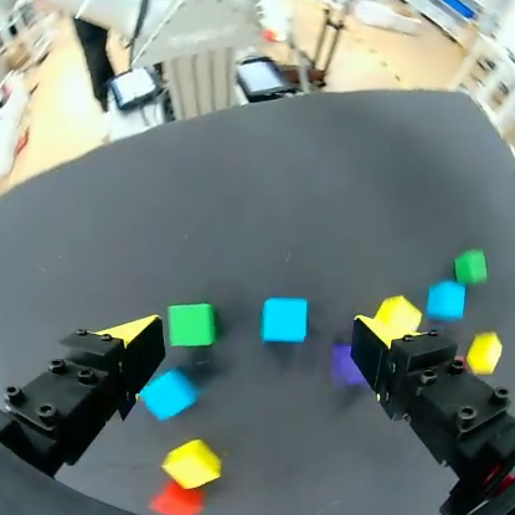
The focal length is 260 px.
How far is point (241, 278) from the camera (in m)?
0.221
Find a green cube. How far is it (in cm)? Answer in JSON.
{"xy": [191, 323], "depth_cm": 17.4}
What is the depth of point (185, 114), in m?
0.603
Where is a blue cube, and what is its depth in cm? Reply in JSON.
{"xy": [286, 317], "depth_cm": 18.4}
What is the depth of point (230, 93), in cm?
60.1
